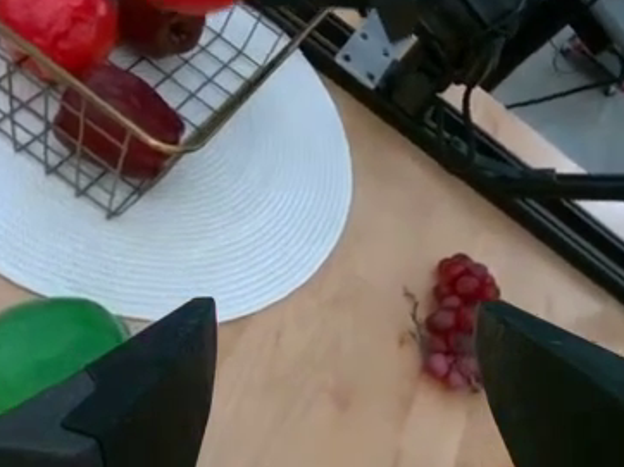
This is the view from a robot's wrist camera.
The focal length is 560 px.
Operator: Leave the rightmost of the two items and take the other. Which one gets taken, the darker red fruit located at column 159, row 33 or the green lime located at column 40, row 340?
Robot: The green lime
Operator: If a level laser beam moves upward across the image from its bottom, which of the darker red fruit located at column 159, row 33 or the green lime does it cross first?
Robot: The green lime
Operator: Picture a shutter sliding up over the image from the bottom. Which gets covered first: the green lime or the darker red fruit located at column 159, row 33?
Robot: The green lime
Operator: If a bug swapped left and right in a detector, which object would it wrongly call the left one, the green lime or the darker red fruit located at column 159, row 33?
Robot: The darker red fruit
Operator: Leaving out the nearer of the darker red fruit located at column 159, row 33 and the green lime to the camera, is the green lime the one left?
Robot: No
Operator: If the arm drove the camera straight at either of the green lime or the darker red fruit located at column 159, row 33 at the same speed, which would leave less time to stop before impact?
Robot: The green lime
